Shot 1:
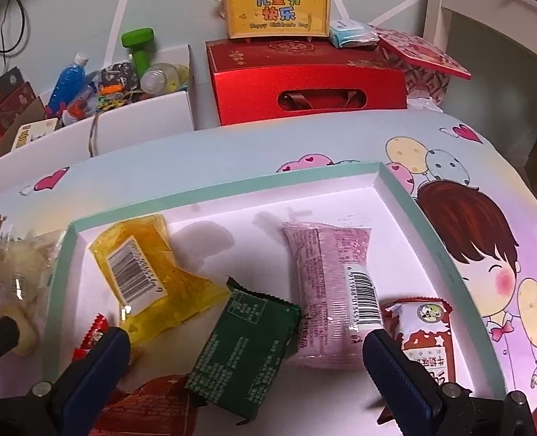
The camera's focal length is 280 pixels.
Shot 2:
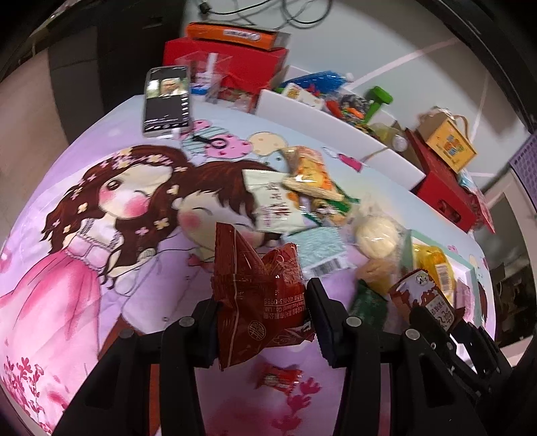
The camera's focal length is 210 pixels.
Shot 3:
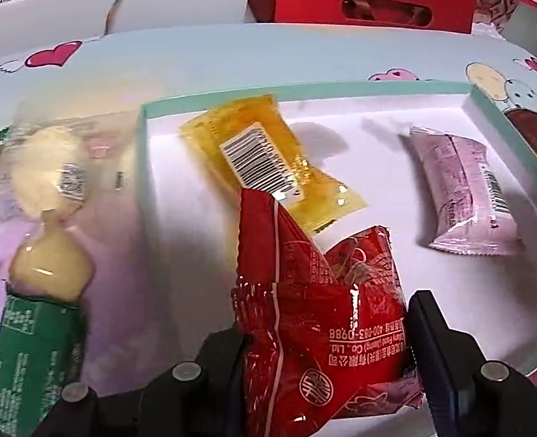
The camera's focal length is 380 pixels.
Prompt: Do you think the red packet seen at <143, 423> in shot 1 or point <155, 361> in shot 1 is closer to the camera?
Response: the red packet seen at <143, 423> in shot 1

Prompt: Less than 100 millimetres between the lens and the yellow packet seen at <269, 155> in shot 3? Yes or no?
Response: no

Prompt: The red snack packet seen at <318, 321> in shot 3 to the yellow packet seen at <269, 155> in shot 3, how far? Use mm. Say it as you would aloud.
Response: one hundred fifteen millimetres

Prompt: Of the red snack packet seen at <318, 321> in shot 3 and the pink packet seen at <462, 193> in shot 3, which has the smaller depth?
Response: the red snack packet

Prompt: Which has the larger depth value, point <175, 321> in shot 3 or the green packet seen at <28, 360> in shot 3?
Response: point <175, 321> in shot 3

